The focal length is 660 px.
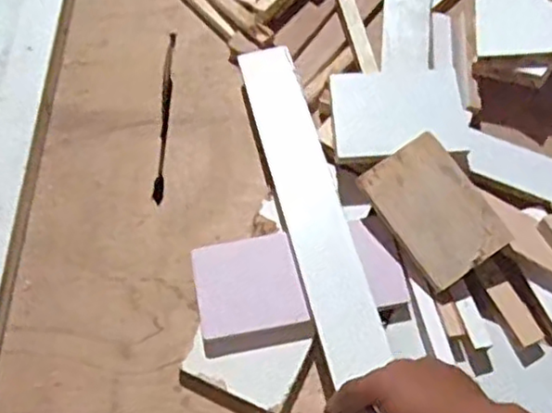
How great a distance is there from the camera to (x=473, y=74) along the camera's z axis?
804mm

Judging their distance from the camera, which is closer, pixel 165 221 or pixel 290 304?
pixel 290 304

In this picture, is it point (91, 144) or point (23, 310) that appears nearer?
point (23, 310)

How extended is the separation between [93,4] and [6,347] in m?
0.456

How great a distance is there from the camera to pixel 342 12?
84.2cm

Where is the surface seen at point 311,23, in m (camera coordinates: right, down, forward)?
(0.045, -0.235, 0.854)

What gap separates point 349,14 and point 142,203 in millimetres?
349

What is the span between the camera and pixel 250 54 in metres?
0.810

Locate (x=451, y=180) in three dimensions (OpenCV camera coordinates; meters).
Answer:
(0.184, -0.028, 0.700)

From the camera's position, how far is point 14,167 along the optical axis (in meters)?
0.754

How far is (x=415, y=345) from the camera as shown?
0.678m

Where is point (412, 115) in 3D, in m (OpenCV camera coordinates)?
(0.158, -0.106, 0.773)

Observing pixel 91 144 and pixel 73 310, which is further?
pixel 91 144

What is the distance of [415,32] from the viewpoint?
82.0cm

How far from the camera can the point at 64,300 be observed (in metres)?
0.746

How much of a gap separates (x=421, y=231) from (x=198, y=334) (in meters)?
0.258

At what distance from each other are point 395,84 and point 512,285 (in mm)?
270

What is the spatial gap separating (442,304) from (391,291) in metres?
0.054

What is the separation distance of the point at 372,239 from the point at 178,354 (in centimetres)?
24.3

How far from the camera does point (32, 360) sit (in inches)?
28.26

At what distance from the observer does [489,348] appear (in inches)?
26.85
